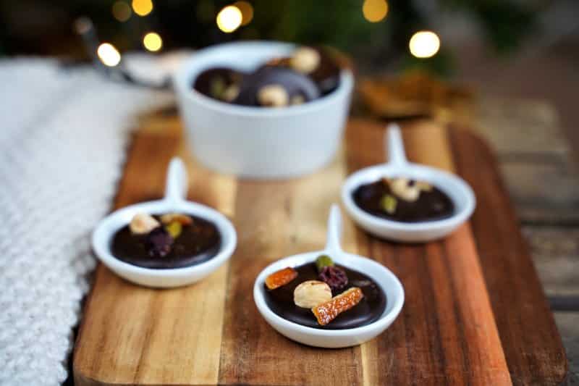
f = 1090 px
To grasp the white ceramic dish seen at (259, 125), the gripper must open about 8 cm.
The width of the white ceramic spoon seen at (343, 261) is 6 cm.
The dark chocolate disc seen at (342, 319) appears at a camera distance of 41 cm.
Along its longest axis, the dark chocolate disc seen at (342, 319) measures 5 cm.
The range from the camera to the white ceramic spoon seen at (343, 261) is 45 cm.
